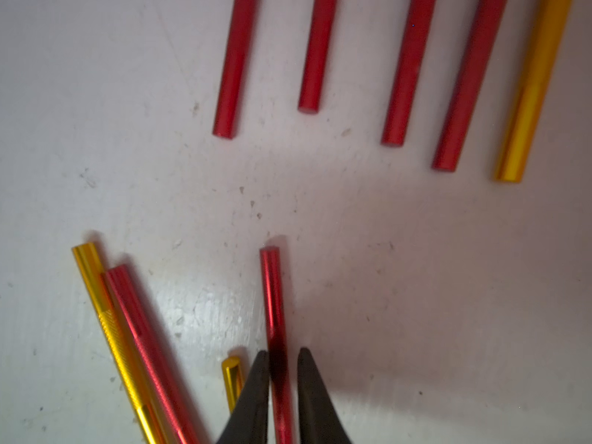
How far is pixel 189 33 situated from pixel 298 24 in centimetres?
4.0

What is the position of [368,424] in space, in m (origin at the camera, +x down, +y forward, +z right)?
(0.079, 0.105, 0.030)

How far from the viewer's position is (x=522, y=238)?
0.309 feet

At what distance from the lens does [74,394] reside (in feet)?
0.361

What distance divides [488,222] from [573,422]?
0.082 m

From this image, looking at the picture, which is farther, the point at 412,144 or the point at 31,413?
the point at 31,413

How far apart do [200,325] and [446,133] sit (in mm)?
116

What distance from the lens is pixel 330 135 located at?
9.2 cm

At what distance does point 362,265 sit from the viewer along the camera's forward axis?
0.320 feet

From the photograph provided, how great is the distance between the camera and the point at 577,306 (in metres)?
0.096

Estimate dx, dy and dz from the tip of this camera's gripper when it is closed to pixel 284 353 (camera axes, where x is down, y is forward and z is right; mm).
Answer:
(-2, 3, -1)

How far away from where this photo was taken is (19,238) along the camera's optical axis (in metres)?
0.102

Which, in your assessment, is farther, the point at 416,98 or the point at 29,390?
the point at 29,390

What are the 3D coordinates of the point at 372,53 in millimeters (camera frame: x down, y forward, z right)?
(-55, 88, 27)

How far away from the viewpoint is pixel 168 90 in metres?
0.092

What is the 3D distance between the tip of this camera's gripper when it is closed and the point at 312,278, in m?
0.031

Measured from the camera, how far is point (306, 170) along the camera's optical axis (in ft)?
0.309

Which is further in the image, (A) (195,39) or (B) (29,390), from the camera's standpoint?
(B) (29,390)

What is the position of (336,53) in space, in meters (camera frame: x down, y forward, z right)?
(-0.056, 0.089, 0.014)

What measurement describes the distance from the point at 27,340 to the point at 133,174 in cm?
9.0

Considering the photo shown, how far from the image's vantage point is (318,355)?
0.103 m

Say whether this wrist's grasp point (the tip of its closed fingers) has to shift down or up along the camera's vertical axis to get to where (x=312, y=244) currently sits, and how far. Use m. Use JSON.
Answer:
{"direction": "up", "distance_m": 0.042}

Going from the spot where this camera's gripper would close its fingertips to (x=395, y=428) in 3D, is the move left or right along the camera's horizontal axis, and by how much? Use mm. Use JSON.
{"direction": "right", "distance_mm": 45}

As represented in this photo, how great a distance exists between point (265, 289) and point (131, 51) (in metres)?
0.098

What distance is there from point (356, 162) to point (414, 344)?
7.1cm
